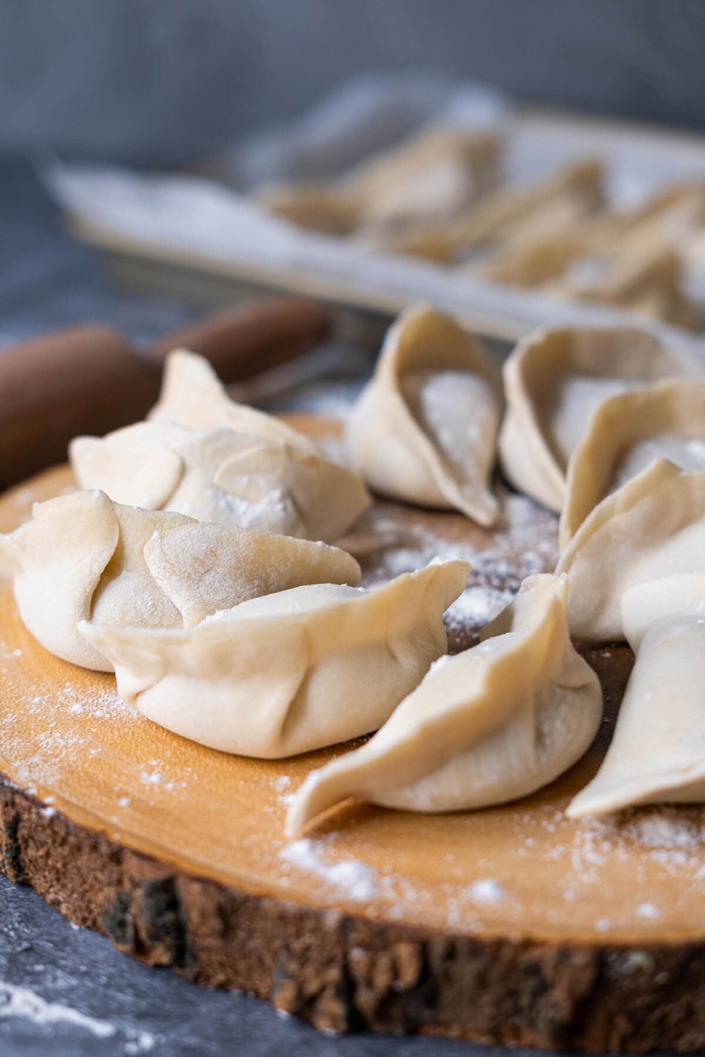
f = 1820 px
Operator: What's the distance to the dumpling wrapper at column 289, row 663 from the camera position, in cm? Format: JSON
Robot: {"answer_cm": 40.0}
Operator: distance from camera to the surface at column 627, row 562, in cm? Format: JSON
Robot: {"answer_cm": 44.6}
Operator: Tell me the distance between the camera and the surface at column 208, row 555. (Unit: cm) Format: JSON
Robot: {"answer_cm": 42.6}
